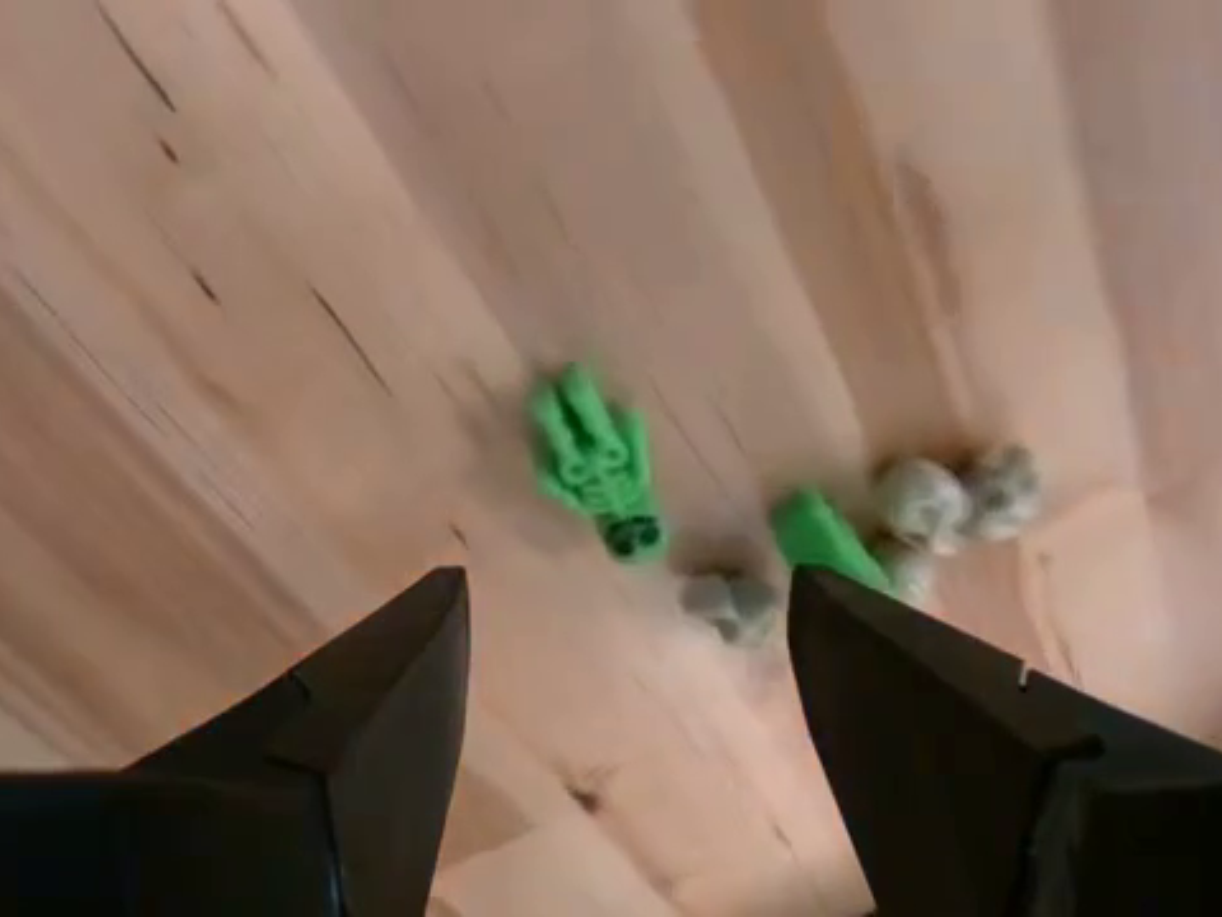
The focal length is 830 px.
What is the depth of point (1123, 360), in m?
0.14
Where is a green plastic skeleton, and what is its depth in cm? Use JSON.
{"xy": [589, 434], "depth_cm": 13.3}
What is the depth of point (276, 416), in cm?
13.0
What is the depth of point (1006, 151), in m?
0.12
